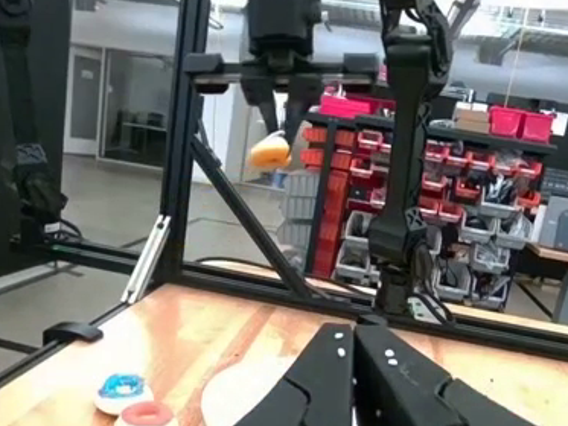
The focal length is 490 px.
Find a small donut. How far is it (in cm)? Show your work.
Pixel: (125, 390)
Edge pixels: (95, 404), (143, 382)
Apparent size = √((143 − 95)² + (404 − 382)²) = 53 px
Physical size ≈ 4.4 cm
Distance from the camera = focal length × physical size / apparent size = 490 × 4.4 / 53 = 40.7 cm
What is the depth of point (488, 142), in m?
2.108
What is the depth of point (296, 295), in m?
0.767
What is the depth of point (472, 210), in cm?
214.5
